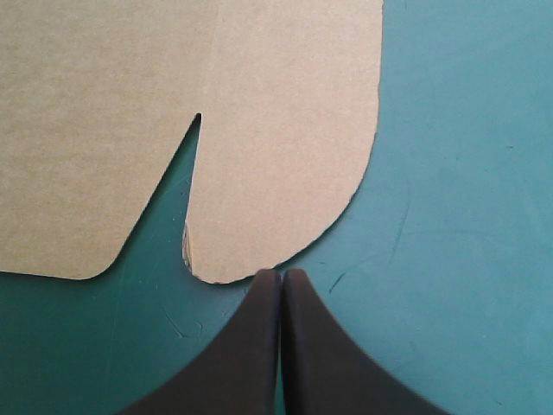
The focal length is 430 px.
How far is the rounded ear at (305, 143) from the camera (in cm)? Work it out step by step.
Physical span: about 9.1 cm
Opposite edges: (201, 127), (370, 153)
Span in pixels = sqrt((370 - 201)^2 + (153 - 127)^2) = 171 px
Depth = focal length * physical span / span in pixels = 430 * 9.1 / 171 = 22.9 cm
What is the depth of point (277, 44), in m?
0.249
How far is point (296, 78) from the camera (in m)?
0.241
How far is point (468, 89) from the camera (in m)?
0.234
